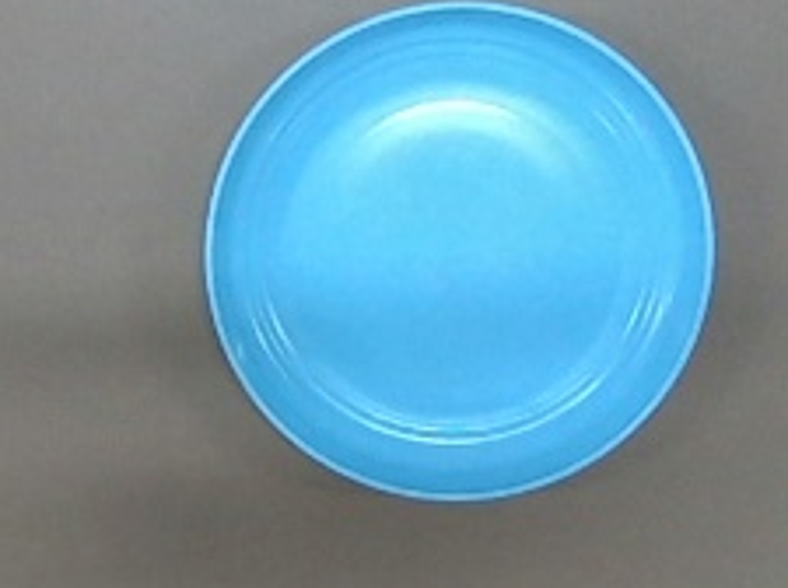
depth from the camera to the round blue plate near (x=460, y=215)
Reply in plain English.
Looks like 54.5 cm.

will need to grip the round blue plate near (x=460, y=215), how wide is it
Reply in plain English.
19.6 cm

